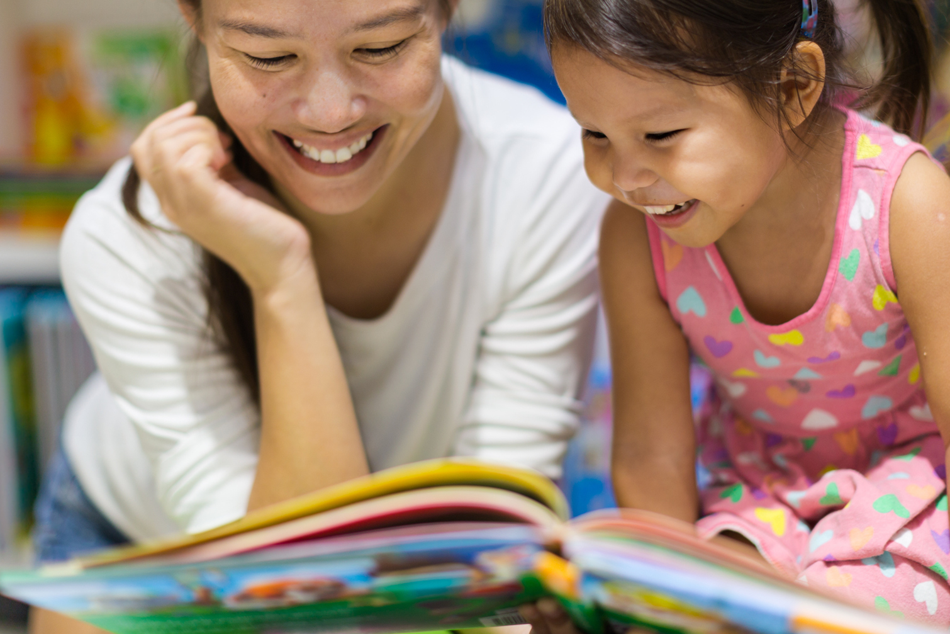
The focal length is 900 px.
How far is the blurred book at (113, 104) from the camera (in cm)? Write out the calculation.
Edge pixels: (26, 95), (188, 95)
True size ~ 25.5 cm
Apparent size = 188 - 26 = 162 px
Depth = focal length * true size / apparent size = 900 * 25.5 / 162 = 141.7 cm
